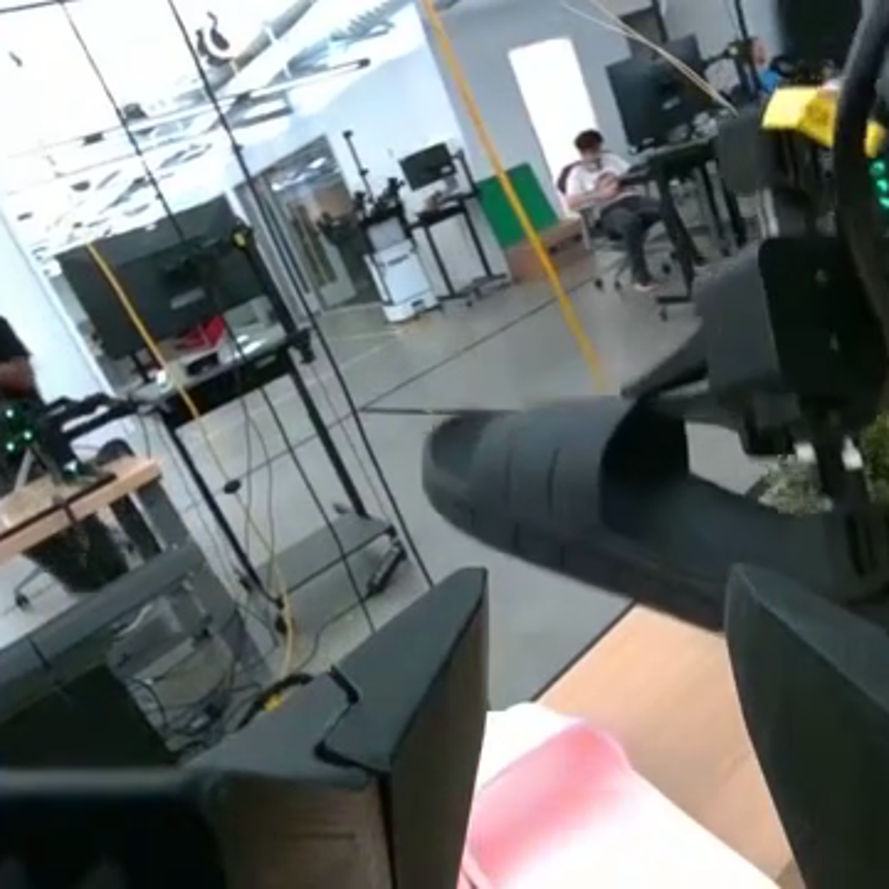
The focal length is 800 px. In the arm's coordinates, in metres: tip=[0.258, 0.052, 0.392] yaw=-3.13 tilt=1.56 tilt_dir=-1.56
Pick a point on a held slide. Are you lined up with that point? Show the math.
Held slide: at (593, 505)
Spot straight below the gripper: below the picture
Error right in the picture ≈ -0.008 m
Error up in the picture ≈ 0.208 m
Picture right, in the arm's axes = (cos(yaw), sin(yaw)) = (cos(-3.13), sin(-3.13)) = (-1.000, -0.012)
Picture up, in the arm's axes = (-sin(yaw), cos(yaw)) = (0.012, -1.000)
Move = error right × picture right + error up × picture up = -0.008 × (-1.000, -0.012) + 0.208 × (0.012, -1.000) = (0.010, -0.208) m
Goal = tip + move = (0.258, 0.052) + (0.010, -0.208) = (0.268, -0.156) m
Distance to move = √(0.010² + (-0.208)²) = 0.208 m
Lined up (within 0.02 m)? 0.208 ≥ 0.02, so no
